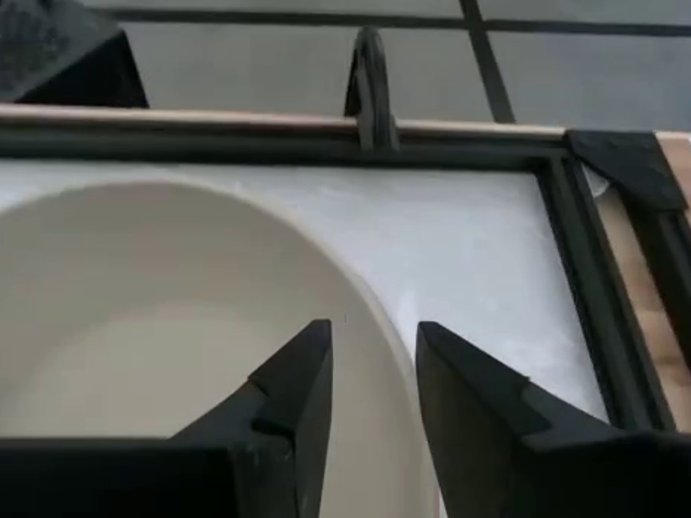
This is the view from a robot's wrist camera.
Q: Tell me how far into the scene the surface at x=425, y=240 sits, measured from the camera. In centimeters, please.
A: 25.0 centimeters
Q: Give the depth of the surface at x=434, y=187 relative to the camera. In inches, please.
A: 10.5 inches
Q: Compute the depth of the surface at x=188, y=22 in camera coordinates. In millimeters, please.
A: 1333 millimeters
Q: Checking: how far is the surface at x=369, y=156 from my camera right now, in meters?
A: 0.263 meters
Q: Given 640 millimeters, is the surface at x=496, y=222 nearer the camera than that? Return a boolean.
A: true
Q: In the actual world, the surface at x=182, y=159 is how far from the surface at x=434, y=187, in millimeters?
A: 141 millimeters
